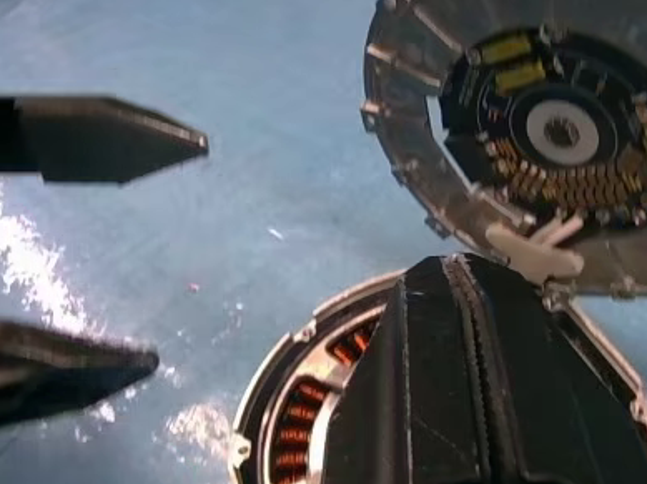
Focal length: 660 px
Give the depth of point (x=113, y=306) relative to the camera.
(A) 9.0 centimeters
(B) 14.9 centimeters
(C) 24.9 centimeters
C
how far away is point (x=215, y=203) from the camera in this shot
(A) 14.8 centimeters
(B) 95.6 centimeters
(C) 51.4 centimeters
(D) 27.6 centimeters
D
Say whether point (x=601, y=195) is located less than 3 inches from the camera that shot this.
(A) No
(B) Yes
A
